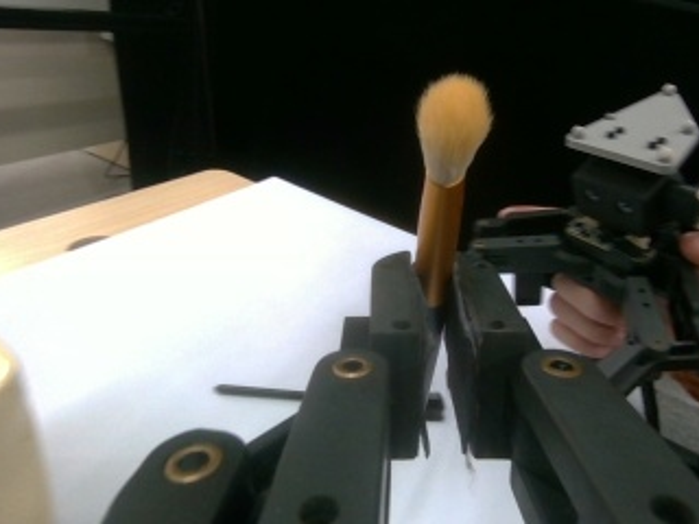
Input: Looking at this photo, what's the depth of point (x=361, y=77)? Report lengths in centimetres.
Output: Roughly 111.3 cm
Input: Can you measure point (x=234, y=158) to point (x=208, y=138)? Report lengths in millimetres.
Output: Roughly 101 mm
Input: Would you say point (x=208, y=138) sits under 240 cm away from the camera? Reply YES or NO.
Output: YES
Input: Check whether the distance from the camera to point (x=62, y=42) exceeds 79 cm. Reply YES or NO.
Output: YES
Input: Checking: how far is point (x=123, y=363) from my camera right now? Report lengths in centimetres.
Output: Roughly 33.8 cm
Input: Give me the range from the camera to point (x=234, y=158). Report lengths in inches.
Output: Roughly 57.0 in
